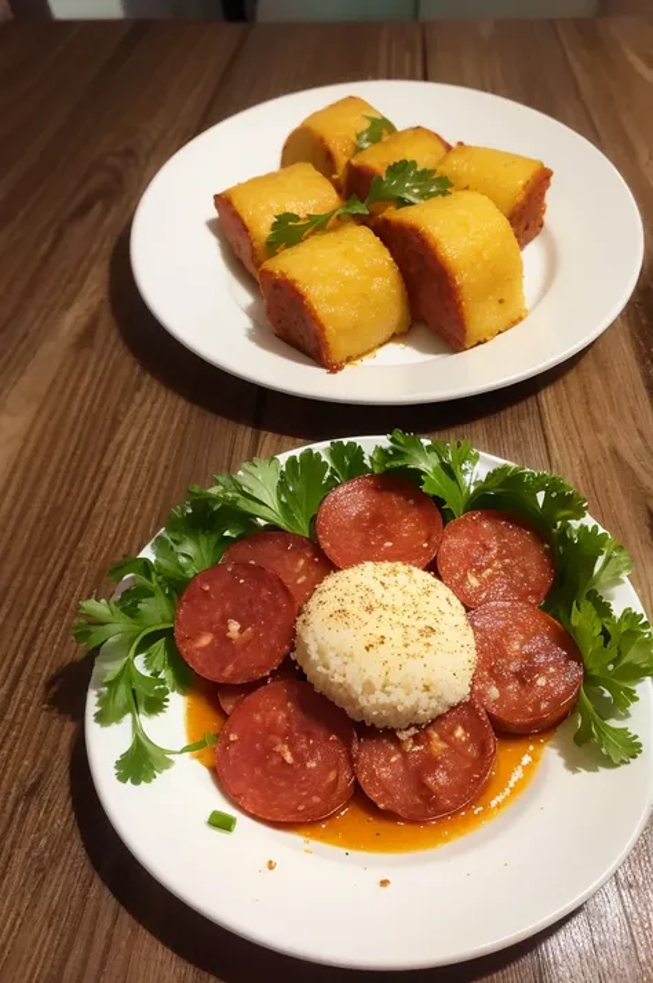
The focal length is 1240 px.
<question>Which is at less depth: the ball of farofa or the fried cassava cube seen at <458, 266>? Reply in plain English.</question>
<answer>The ball of farofa is closest.</answer>
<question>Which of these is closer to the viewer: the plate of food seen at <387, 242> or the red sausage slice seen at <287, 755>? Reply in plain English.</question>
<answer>Going with the red sausage slice.</answer>
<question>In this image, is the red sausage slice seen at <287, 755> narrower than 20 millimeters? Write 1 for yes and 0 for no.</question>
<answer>0</answer>
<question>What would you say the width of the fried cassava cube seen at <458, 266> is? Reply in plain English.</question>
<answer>It measures about 60 millimeters.</answer>
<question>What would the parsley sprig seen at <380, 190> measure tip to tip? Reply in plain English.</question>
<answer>I'd guess 99 millimeters.</answer>
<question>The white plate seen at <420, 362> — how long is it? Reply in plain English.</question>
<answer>Estimated 268 millimeters.</answer>
